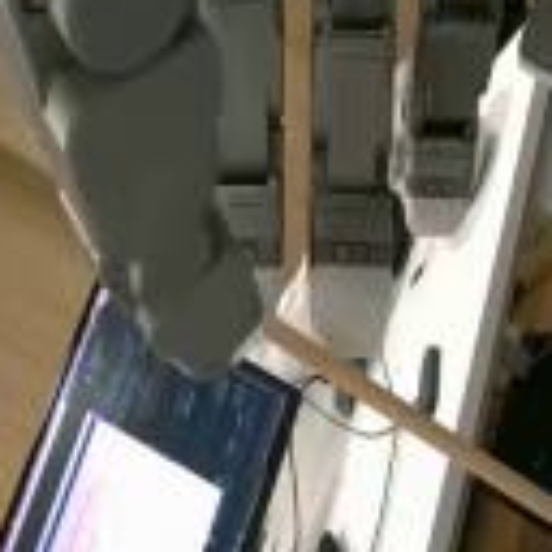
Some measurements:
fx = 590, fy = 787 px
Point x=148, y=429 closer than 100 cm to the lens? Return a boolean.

true

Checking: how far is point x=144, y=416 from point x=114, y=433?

~4.5 cm

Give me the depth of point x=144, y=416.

~86.9 cm

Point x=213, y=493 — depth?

~85.0 cm

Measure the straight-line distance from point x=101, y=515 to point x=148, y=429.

~10.5 cm

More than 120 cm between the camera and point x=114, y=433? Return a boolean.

false

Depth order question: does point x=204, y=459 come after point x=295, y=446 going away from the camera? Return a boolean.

false

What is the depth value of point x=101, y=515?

~85.6 cm

